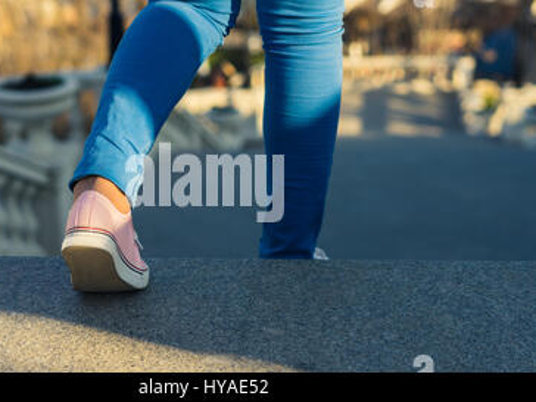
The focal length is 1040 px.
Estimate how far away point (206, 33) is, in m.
1.22
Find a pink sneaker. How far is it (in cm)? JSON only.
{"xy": [102, 246], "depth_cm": 113.9}
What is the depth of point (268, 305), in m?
1.18
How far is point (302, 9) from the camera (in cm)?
119.2
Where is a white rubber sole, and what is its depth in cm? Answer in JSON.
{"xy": [99, 264], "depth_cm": 116.0}
